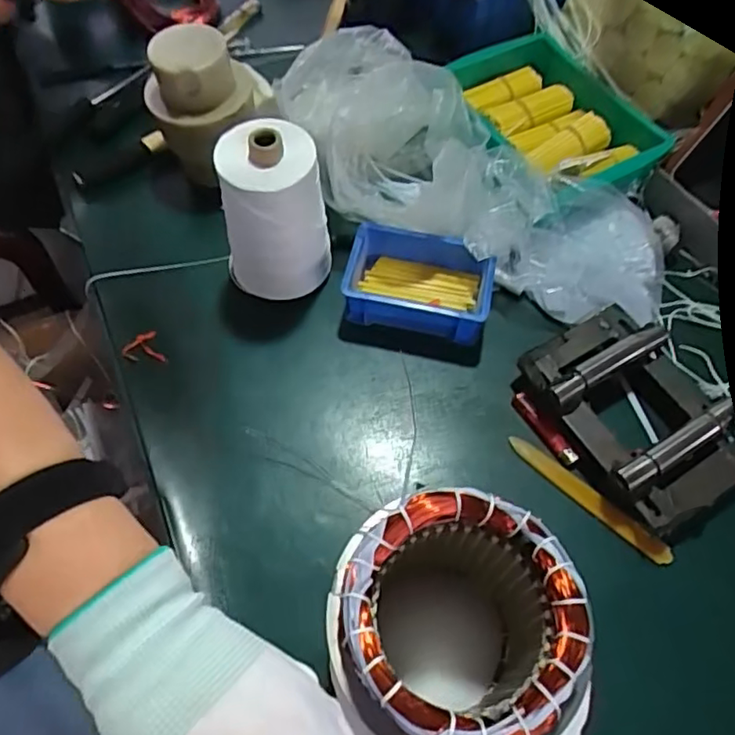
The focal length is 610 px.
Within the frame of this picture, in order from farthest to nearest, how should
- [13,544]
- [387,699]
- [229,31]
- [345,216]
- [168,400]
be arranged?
1. [229,31]
2. [345,216]
3. [168,400]
4. [387,699]
5. [13,544]

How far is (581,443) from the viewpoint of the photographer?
54.6 cm

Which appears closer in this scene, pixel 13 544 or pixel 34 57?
pixel 13 544

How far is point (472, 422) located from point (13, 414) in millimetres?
410

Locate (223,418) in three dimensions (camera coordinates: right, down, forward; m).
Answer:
(-0.140, 0.049, 0.593)

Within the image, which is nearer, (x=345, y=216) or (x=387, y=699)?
(x=387, y=699)

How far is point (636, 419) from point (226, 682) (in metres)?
0.476

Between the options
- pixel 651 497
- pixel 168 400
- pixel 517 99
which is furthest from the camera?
pixel 517 99

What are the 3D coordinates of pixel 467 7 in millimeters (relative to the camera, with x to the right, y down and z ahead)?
(129, -464, 787)

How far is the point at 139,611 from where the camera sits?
249mm

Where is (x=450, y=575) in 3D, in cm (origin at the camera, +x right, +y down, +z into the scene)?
(6.6, 16.7, 49.0)

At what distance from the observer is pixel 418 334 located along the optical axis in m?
0.630

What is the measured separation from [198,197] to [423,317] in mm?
299

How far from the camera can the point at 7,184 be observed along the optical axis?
996 mm

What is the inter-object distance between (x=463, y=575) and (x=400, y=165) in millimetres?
461

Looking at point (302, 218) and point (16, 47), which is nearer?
point (302, 218)

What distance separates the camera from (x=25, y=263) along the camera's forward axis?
3.708 ft

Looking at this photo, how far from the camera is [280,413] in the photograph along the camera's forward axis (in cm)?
59.4

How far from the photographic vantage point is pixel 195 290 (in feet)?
2.135

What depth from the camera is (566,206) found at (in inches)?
25.09

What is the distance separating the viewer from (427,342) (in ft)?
2.074

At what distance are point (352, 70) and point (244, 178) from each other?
0.288 metres

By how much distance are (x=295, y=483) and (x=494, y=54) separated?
0.560 meters
